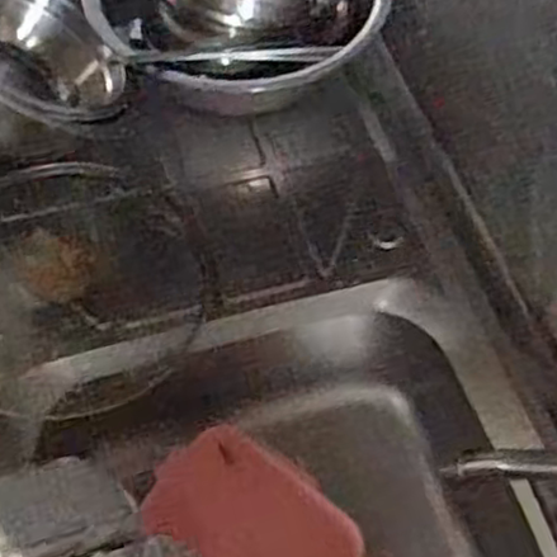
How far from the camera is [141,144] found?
37.69 inches

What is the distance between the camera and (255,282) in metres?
0.894

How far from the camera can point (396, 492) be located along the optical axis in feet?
3.057

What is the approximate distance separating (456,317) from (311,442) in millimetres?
207

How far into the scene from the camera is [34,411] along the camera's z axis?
0.820 m

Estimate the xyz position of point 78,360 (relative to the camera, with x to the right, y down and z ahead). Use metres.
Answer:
(-0.191, 0.079, 0.840)

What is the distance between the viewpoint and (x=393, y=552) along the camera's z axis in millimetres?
903

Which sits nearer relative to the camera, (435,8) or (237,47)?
(435,8)

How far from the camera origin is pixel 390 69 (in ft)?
3.432

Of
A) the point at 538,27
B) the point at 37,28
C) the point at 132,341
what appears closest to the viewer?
the point at 538,27

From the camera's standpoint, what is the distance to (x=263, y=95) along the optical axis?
99.1 cm

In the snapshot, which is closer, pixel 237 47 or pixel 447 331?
pixel 447 331

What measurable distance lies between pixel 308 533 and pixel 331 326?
0.205 meters

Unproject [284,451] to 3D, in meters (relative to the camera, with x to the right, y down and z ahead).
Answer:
(0.006, 0.181, 0.940)

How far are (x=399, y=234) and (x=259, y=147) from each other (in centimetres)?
19.0

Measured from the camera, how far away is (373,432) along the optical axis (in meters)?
0.960

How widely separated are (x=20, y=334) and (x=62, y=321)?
1.61 inches

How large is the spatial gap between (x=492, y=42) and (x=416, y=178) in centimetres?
19.1

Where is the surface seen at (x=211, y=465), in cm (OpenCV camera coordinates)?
(-6.9, 19.0, 90.8)

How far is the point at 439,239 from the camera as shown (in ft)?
3.019

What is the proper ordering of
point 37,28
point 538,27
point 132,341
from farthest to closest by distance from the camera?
point 37,28 → point 132,341 → point 538,27

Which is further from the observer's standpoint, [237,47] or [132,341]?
[237,47]

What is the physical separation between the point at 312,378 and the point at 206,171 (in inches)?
10.10
